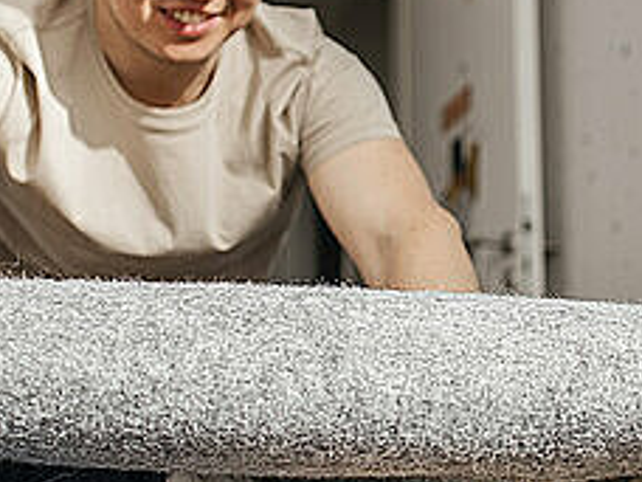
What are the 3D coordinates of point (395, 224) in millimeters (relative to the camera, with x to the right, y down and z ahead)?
(72, -16, 1461)

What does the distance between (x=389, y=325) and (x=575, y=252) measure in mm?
2651

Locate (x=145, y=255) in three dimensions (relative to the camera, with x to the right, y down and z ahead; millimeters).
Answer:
(-174, 14, 1527)

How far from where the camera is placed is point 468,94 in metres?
3.48

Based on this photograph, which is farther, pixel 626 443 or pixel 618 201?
pixel 618 201

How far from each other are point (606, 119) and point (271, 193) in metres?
1.85

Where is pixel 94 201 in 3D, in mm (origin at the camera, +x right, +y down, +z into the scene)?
(-223, -38, 1526)

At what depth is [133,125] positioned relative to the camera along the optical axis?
5.05 ft

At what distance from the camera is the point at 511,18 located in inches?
127

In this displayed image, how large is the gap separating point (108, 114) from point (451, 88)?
7.04 feet

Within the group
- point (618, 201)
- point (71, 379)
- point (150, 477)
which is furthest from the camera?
point (618, 201)

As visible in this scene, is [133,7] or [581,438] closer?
[581,438]

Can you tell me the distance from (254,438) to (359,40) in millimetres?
3708

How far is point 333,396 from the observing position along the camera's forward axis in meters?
0.72

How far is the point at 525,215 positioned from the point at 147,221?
1.66m

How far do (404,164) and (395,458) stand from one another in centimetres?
80

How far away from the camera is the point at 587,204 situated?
131 inches

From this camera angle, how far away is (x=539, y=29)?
364 cm

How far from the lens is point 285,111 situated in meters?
1.57

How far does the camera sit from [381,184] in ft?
4.91

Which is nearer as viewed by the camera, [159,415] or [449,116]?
[159,415]

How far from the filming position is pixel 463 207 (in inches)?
138

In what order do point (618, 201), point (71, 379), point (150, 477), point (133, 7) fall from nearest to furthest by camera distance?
point (71, 379)
point (150, 477)
point (133, 7)
point (618, 201)
